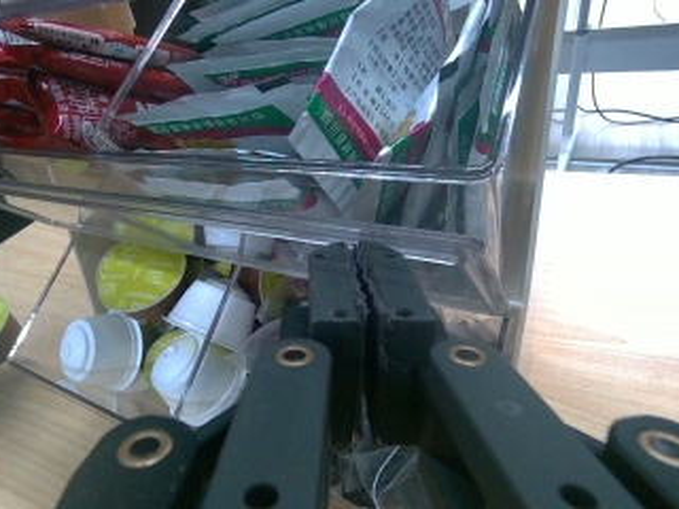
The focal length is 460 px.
How big is the depth gap between the spot at x=3, y=370 and the spot at x=438, y=26?
A) 154 millimetres B) 309 millimetres C) 218 millimetres D) 109 millimetres
C
Guess how far the spot at x=281, y=404 is from the lens.
A) 20 millimetres B) 60 millimetres C) 35 millimetres
B
Tell me the distance from the camera to the spot at x=323, y=217.
A) 82 millimetres B) 149 millimetres
B
